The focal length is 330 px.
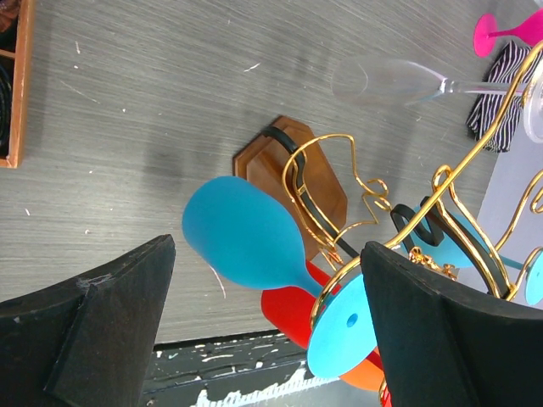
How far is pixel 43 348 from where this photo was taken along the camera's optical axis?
63 mm

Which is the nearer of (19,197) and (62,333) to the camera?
(62,333)

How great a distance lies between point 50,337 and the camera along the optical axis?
6.5 centimetres

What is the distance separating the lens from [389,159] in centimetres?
57.8

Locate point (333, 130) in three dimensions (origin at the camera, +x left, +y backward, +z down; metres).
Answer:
(-0.091, -0.496, -0.111)

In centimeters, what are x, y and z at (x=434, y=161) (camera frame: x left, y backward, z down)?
(-32.0, -64.9, -8.5)

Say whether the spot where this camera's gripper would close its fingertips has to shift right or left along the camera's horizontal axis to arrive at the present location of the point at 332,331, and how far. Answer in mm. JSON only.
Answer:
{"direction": "right", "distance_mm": 36}

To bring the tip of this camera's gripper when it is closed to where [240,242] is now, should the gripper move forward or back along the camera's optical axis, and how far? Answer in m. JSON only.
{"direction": "forward", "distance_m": 0.093}

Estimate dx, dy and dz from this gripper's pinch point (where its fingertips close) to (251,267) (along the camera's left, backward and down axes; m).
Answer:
(0.012, -0.089, 0.028)

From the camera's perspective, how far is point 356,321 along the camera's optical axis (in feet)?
0.648

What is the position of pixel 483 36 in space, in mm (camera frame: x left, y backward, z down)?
(-401, -623, -320)

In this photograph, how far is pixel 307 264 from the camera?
1.220 ft

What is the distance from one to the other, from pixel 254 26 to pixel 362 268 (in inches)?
13.73

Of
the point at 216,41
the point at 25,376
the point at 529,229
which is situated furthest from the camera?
the point at 529,229

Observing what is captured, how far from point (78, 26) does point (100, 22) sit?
0.020 meters

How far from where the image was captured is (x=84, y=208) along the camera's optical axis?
0.350 metres

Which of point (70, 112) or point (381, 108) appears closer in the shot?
point (70, 112)

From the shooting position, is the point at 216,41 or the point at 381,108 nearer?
the point at 216,41

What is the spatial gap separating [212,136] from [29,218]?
20.9 cm

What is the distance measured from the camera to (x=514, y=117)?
714mm

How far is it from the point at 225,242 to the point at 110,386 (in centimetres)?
15.9

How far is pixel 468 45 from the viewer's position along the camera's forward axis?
0.610 meters

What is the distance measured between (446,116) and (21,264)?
2.291ft

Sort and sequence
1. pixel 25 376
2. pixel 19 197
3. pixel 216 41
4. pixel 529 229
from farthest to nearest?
pixel 529 229 → pixel 216 41 → pixel 19 197 → pixel 25 376

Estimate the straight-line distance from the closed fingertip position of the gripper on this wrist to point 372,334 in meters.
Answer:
0.111

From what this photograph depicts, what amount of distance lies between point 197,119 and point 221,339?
318 millimetres

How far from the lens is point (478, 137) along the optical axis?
67.6 cm
